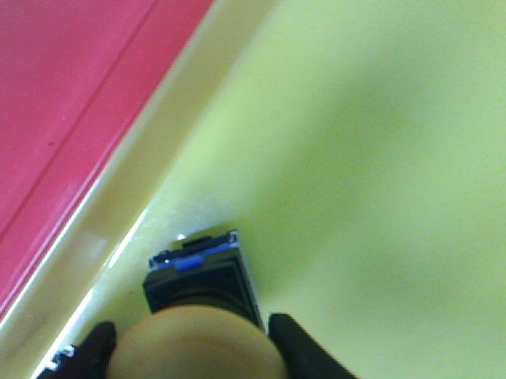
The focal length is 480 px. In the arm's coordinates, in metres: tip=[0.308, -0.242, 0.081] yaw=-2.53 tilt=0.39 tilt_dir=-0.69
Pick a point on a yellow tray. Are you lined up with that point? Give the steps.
Yellow tray: at (332, 130)
Going straight down, the gripper lands at: (201, 357)
Error right in the picture ≈ 0.042 m
Error up in the picture ≈ 0.066 m
Picture right, in the arm's axes = (cos(yaw), sin(yaw)) = (cos(-2.53), sin(-2.53)) = (-0.819, -0.574)
Picture up, in the arm's axes = (-sin(yaw), cos(yaw)) = (0.574, -0.819)
Move = error right × picture right + error up × picture up = 0.042 × (-0.819, -0.574) + 0.066 × (0.574, -0.819) = (0.003, -0.078) m
New position = tip + move = (0.308, -0.242) + (0.003, -0.078) = (0.311, -0.320) m
Length of the move = √(0.003² + (-0.078)²) = 0.078 m
Lined up (within 0.02 m)? 0.078 ≥ 0.02, so no
